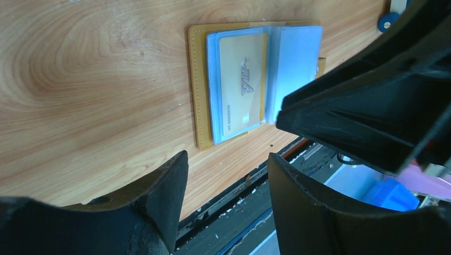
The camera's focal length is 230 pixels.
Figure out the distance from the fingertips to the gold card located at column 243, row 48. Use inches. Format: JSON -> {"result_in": 3.7}
